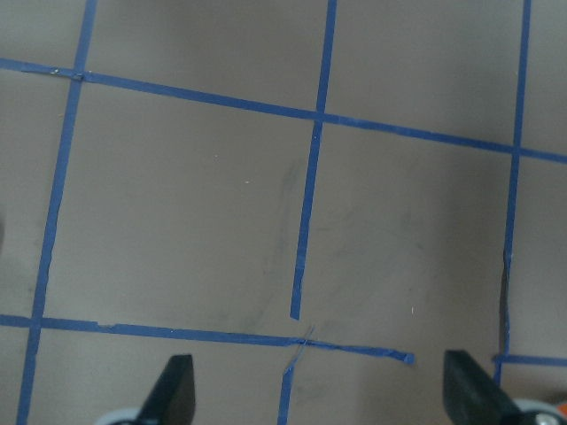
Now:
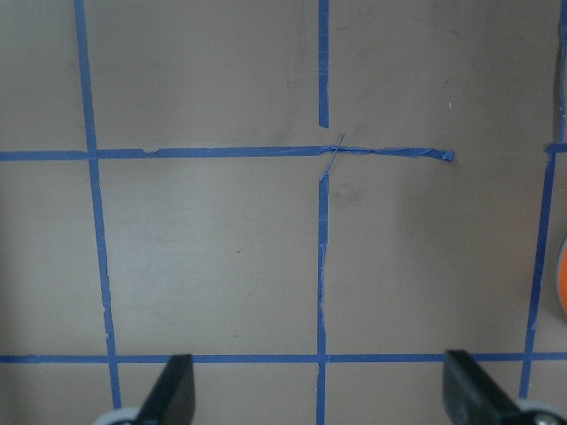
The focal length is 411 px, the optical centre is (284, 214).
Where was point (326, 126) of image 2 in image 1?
[296, 318]
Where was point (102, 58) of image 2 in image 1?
[73, 223]
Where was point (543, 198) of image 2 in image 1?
hidden
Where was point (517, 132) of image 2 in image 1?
[470, 341]
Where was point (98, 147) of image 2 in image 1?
[45, 315]
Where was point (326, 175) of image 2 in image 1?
[291, 368]
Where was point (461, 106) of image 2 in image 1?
[422, 312]
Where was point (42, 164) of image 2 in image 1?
out of view
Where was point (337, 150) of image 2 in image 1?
[304, 343]
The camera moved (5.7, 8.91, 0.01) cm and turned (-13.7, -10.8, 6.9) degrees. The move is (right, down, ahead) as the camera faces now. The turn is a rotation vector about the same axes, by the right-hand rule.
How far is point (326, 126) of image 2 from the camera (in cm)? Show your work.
Match in image 1: (296, 318)
Lens distortion: small
Without the rotation = (296, 318) rotated by (13.7, 10.8, -6.9) degrees = (380, 212)
Disparity in y = 212 − 126 = 86 px
Pixels from centre = 212 − 214 = -2 px
Depth = (focal length × move down − pixels from centre × move ahead) / disparity = (411 × 8.91 − (-2) × 0.01) / 86 = (3662.01 − (-0.02)) / 86 = 3662.03 / 86 = 42.6 cm
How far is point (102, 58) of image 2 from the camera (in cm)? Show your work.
Match in image 1: (73, 223)
Lens distortion: small
Without the rotation = (73, 223) rotated by (13.7, 10.8, -6.9) degrees = (157, 146)
Disparity in y = 146 − 58 = 88 px
Pixels from centre = 146 − 214 = -68 px
Depth = (focal length × move down − pixels from centre × move ahead) / disparity = (411 × 8.91 − (-68) × 0.01) / 88 = (3662.01 − (-0.68)) / 88 = 3662.69 / 88 = 41.6 cm
